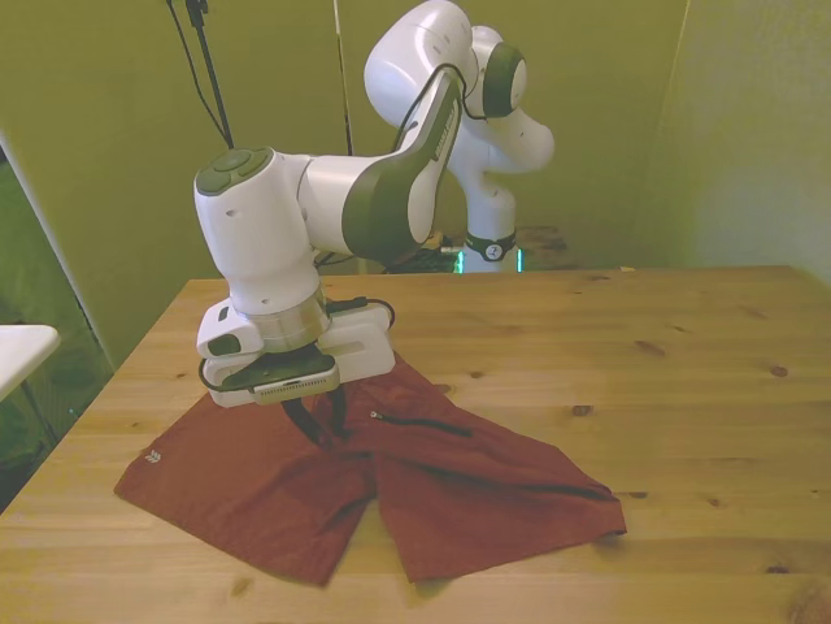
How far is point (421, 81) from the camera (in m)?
0.550
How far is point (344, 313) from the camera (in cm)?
52.3
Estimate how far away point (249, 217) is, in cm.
41.0
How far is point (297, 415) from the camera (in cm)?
58.3
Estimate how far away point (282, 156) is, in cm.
45.0
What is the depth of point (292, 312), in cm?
46.8
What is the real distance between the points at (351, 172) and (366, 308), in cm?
14.0
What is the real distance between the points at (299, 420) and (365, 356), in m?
0.122
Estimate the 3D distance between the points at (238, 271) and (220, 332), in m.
0.079
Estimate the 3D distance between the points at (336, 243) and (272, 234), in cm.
7.4
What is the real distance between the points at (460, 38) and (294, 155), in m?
0.310
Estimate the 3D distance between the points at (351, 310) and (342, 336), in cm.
2.8
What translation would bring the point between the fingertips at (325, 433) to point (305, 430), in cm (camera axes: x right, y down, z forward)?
-1.9, -0.9, -2.3
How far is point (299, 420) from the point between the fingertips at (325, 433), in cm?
4.8
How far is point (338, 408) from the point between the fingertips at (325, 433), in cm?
5.5
